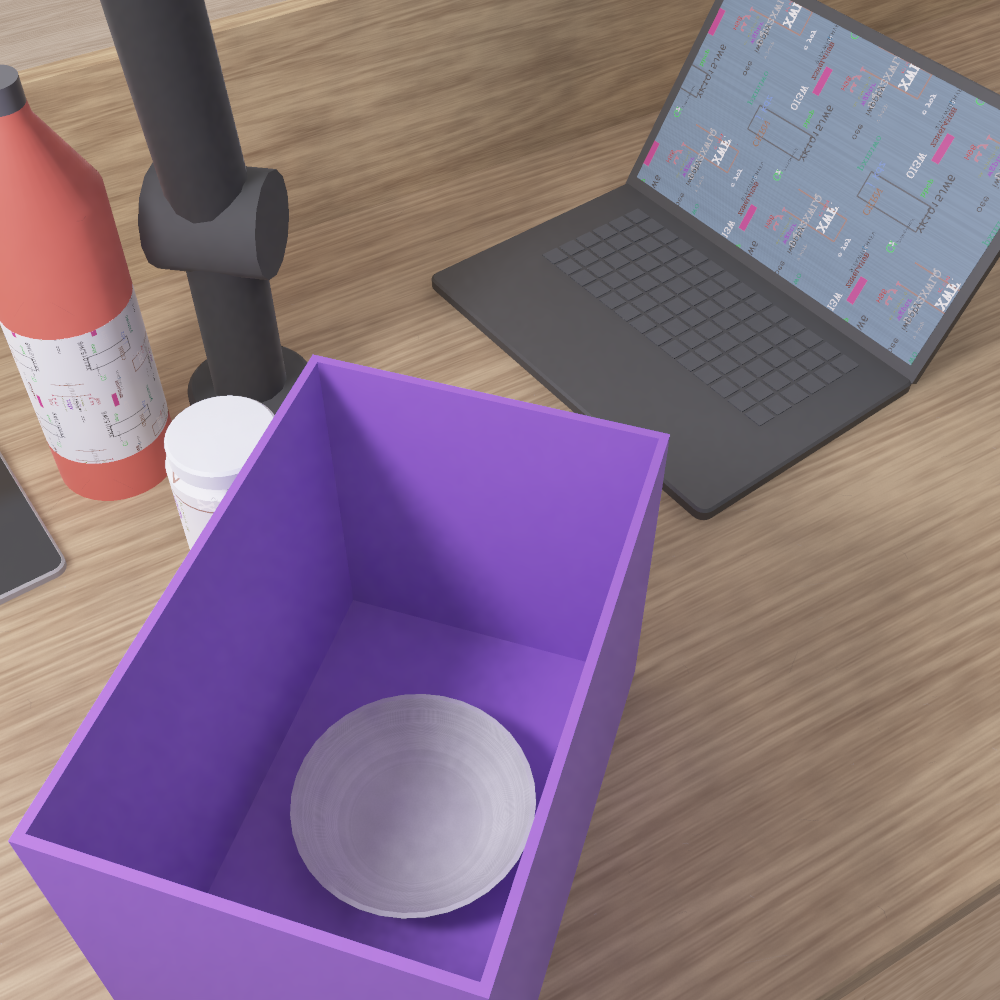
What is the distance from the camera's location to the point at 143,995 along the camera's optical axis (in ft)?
1.949

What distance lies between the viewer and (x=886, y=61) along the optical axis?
3.150 feet

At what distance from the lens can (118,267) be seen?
0.783 m

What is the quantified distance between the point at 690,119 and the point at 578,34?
138 mm

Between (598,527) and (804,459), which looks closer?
(598,527)

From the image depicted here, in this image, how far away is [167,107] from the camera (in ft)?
2.332

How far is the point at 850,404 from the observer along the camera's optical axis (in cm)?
94.5

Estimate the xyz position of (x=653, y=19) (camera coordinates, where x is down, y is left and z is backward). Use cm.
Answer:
(-45.4, -14.5, -115.9)

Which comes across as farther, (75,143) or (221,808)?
(75,143)

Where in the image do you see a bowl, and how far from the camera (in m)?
(412, 806), 0.728 m

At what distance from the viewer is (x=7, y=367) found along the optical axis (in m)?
0.990

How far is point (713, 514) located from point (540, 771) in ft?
0.792

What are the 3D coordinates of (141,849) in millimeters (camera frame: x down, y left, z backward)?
(170, 174, -597)

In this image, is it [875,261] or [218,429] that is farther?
[875,261]

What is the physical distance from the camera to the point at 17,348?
79.6 cm

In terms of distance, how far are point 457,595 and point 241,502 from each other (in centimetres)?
21.1

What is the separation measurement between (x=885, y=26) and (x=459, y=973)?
3.638ft

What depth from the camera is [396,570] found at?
0.791 m
